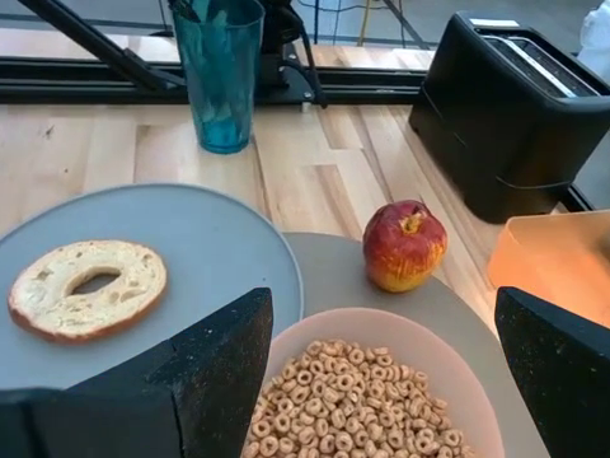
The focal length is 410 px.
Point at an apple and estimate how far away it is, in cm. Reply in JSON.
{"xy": [406, 234], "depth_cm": 35.2}
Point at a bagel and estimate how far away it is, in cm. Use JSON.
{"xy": [71, 318], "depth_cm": 30.6}
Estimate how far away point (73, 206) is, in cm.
38.4
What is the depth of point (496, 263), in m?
0.425
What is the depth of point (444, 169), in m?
0.545
